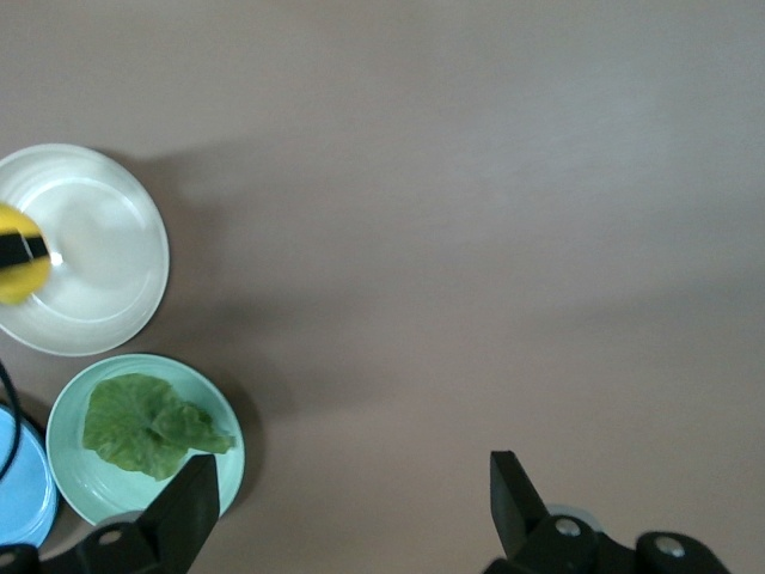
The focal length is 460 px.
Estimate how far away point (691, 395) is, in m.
0.451
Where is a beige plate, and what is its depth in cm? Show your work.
Location: (101, 257)
Opposite edges: (85, 148), (85, 355)
Size in pixels = 355 - 148 = 207 px
Actual size ≈ 19.0 cm
Distance = focal length · actual size / size in pixels = 460 · 19.0 / 207 = 42.2 cm
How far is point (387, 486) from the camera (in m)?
0.475
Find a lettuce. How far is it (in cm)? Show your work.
Location: (144, 425)
Opposite edges: (88, 406), (225, 452)
Size in pixels = √((225 - 88)² + (452 - 406)²) = 145 px
Actual size ≈ 13.9 cm
Distance = focal length · actual size / size in pixels = 460 · 13.9 / 145 = 44.1 cm
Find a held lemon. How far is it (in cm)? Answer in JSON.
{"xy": [14, 274], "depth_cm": 37.8}
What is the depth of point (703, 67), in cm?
40.9
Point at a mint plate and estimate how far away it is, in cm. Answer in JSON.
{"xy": [85, 498], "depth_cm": 45.0}
